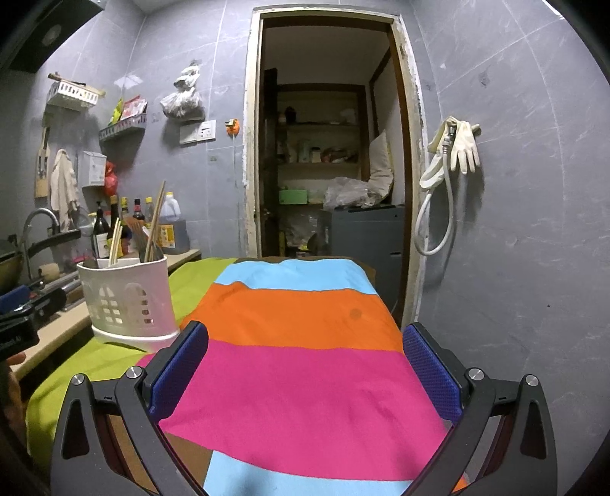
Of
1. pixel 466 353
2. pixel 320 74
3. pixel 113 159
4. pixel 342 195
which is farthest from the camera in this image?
pixel 320 74

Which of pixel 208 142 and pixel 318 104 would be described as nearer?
pixel 208 142

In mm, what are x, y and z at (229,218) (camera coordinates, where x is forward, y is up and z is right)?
(909, 148, -296)

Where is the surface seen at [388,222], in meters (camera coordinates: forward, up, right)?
(1.285, 0.186, 0.497)

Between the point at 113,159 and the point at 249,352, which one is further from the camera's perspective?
the point at 113,159

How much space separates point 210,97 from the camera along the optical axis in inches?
30.79

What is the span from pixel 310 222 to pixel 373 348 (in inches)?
73.63

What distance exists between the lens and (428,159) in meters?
0.831

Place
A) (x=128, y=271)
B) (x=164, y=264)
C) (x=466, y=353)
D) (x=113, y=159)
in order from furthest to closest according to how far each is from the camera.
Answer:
1. (x=113, y=159)
2. (x=466, y=353)
3. (x=164, y=264)
4. (x=128, y=271)

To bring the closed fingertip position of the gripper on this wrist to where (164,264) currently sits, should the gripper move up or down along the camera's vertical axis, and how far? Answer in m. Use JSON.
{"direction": "up", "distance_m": 0.024}

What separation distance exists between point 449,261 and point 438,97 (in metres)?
0.748

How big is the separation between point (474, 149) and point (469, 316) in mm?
592

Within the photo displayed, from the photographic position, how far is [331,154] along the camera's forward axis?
2.057m

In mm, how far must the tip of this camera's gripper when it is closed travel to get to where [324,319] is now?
254

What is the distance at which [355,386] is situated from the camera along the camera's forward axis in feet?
0.710

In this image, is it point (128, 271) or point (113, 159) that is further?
point (113, 159)

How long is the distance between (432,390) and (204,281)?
0.518m

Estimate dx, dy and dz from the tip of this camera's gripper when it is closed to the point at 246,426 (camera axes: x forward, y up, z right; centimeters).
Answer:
(3.8, -12.0, -5.2)

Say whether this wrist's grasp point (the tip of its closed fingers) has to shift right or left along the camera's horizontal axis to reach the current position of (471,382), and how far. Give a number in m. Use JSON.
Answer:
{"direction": "right", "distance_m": 0.057}

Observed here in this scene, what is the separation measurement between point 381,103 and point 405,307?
62.58 inches

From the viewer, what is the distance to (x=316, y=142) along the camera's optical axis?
2.039 metres

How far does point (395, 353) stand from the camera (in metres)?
0.268

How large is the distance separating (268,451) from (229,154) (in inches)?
37.11

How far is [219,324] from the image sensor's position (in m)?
0.352

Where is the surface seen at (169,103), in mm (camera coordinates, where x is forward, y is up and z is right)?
(696, 621, -545)

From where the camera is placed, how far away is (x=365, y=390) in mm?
209

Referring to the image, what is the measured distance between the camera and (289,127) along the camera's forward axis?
6.410 ft
